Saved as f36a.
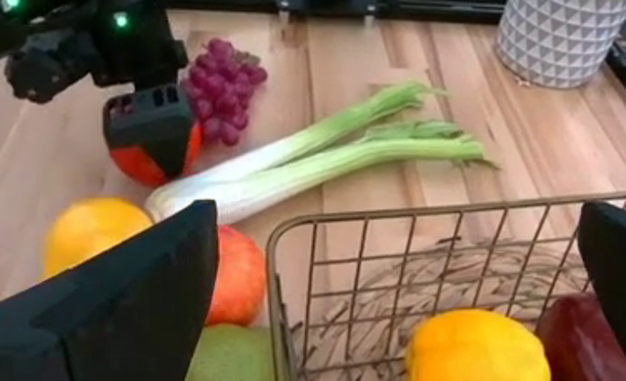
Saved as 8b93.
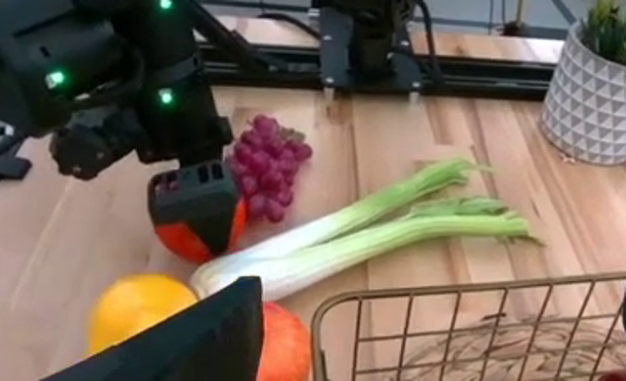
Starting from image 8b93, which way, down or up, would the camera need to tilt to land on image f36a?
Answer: down
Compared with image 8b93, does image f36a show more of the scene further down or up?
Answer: down
